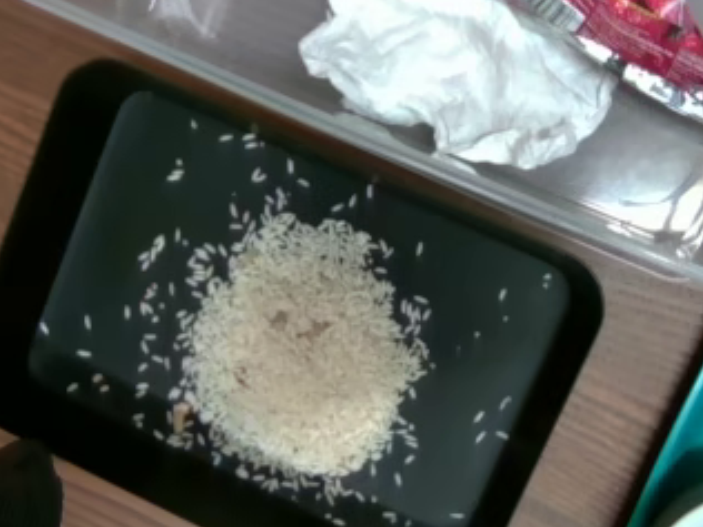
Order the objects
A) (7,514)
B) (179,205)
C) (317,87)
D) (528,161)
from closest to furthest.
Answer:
1. (7,514)
2. (528,161)
3. (317,87)
4. (179,205)

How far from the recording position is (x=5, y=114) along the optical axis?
39.8 cm

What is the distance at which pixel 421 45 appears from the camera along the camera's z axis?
1.074 feet

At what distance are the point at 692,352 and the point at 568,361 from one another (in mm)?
60

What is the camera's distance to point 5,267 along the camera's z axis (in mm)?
366

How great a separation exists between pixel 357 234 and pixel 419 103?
0.073 m

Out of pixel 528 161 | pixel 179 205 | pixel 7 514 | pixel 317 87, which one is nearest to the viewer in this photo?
pixel 7 514

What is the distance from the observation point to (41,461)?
3.83 inches

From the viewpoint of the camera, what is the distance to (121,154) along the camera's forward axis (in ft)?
1.254

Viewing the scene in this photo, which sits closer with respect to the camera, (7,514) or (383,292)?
(7,514)

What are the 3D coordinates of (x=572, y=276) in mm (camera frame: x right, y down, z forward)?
(107, 6, 341)

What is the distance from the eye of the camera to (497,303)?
13.84 inches

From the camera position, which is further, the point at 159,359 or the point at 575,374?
the point at 159,359

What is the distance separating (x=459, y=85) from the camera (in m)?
0.327

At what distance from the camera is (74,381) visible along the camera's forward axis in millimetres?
401

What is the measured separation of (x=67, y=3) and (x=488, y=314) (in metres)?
0.227

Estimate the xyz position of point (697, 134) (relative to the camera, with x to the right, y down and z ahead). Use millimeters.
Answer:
(162, -60, 323)

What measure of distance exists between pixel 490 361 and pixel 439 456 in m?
0.055

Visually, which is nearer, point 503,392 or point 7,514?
point 7,514

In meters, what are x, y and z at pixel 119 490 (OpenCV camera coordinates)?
(-0.124, 0.122, 0.406)

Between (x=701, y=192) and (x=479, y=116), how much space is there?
111 millimetres

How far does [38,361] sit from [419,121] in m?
0.241

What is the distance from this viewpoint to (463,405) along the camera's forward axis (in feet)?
1.180
